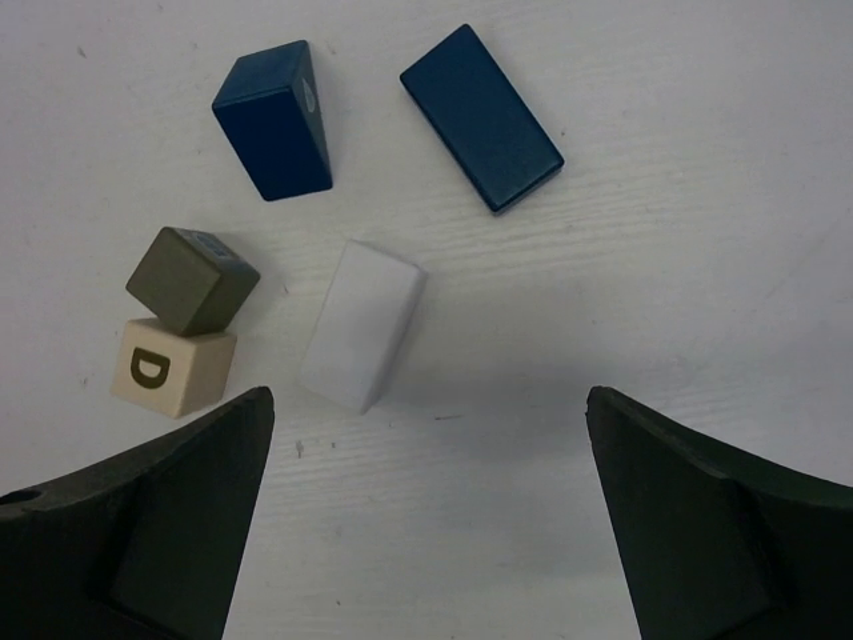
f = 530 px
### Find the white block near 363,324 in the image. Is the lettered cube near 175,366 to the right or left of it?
Left

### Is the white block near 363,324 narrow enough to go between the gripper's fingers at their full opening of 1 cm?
No

